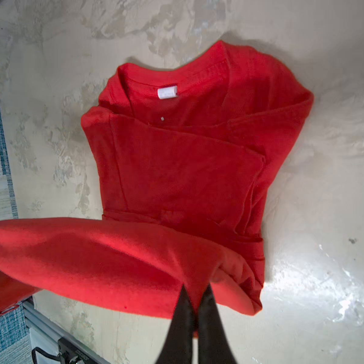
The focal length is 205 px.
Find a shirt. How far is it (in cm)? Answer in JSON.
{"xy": [183, 170], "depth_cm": 23.5}
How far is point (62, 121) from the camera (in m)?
0.376
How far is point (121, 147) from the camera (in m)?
0.284
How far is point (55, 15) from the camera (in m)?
0.345
